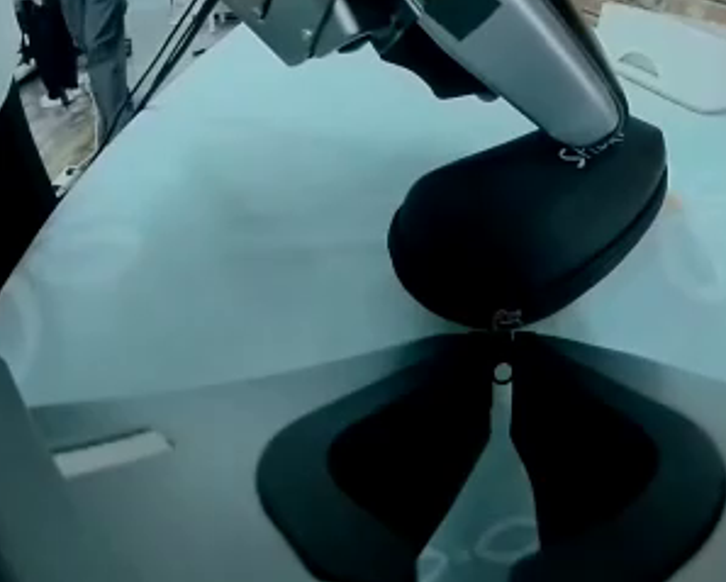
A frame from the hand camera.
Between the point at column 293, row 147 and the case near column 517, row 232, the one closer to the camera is the case near column 517, row 232.
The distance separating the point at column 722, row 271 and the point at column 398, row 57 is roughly 20.1 centimetres.
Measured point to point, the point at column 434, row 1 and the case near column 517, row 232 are 8.3 centimetres apart.
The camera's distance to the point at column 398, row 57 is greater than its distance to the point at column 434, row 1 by 7.0 centimetres.
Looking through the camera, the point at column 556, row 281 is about 11.7 centimetres away.
